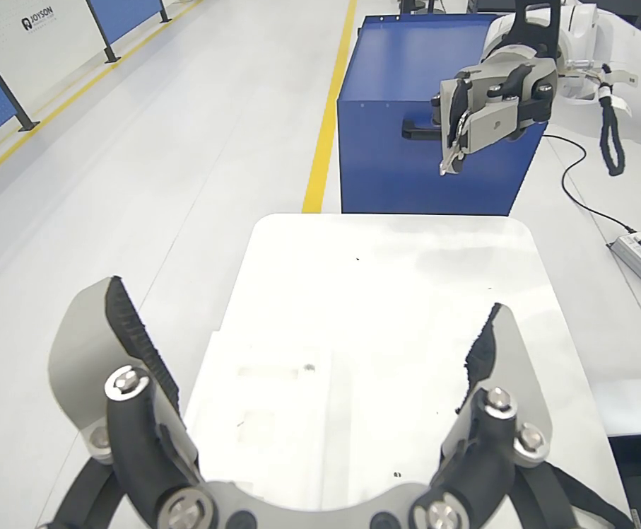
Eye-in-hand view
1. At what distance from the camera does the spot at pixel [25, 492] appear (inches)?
37.2 in
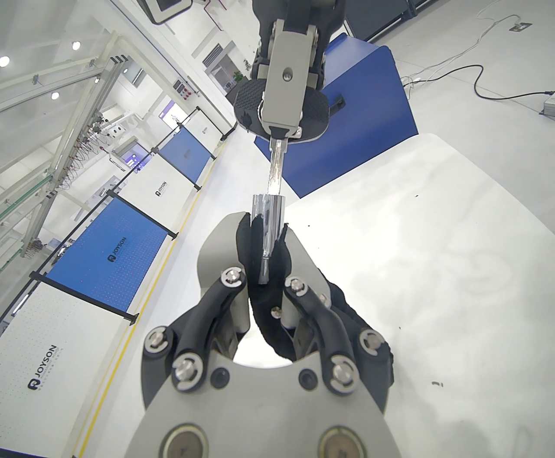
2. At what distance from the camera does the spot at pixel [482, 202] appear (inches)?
12.5 in
